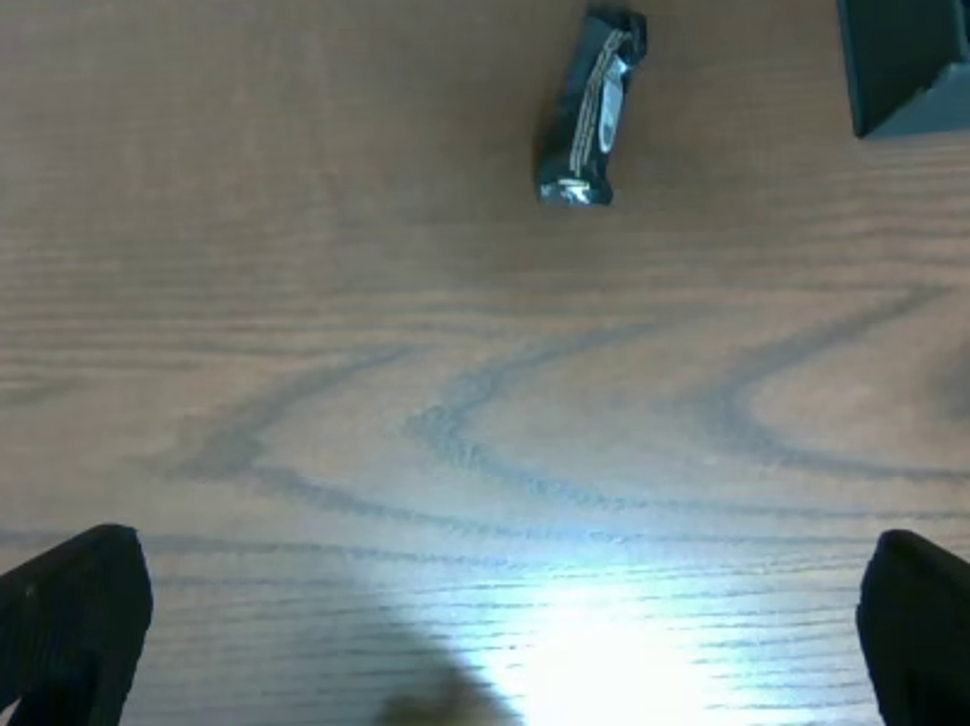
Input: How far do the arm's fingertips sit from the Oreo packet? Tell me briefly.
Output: Distance from the fingertips to the Oreo packet: 0.253 m.
